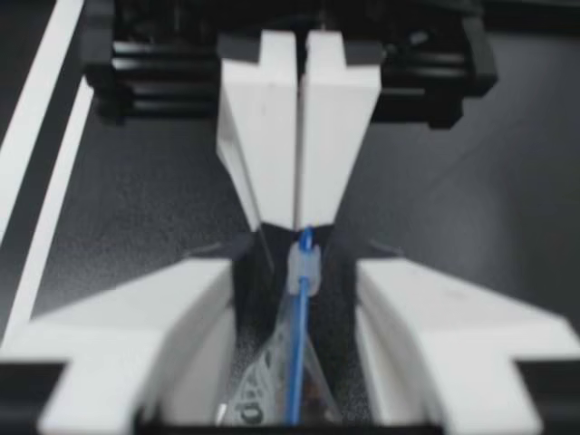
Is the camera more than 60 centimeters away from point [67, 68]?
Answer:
No
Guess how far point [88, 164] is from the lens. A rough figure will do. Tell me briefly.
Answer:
Depth: 36 centimeters.
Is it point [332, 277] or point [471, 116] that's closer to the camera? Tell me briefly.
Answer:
Should be point [332, 277].
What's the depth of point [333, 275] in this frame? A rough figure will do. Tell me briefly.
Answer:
Looks like 34 centimeters.
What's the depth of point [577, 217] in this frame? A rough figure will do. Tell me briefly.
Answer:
I'd say 38 centimeters.
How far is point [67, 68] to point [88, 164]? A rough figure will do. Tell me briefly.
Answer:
I'd say 9 centimeters.
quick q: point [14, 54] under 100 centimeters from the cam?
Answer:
Yes
